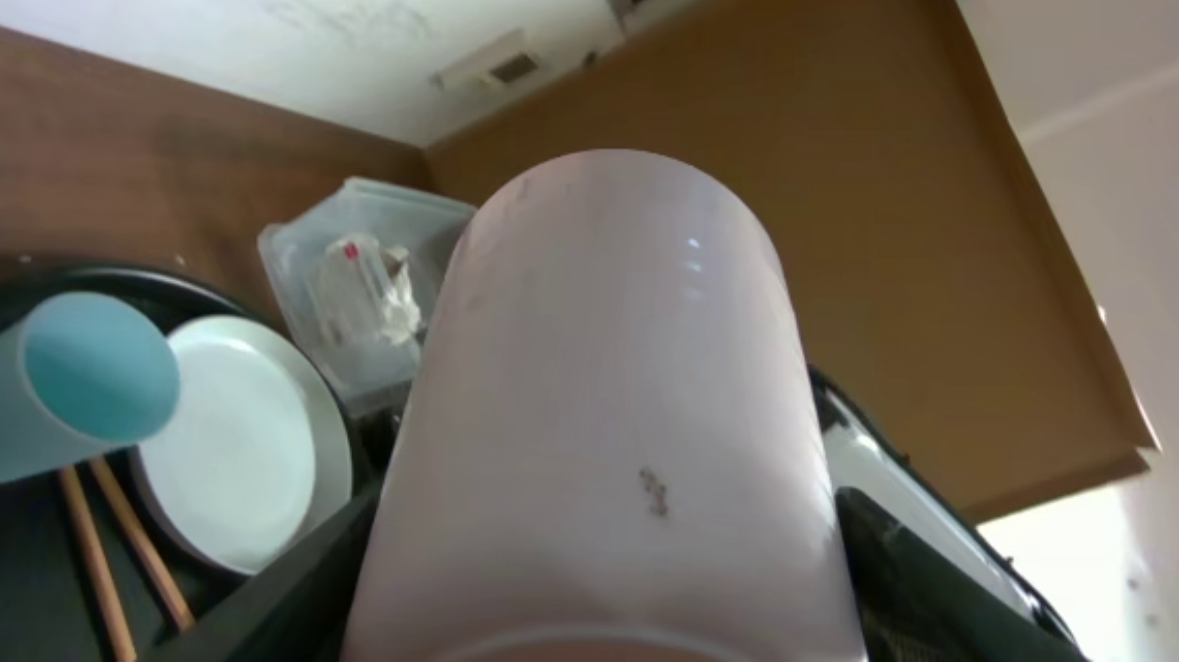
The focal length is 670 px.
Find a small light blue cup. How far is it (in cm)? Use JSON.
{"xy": [65, 389], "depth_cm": 33.3}
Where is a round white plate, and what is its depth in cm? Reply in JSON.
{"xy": [245, 468], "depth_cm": 47.2}
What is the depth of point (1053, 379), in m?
0.904
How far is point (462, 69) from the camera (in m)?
0.830
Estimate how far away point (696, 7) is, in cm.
92.7
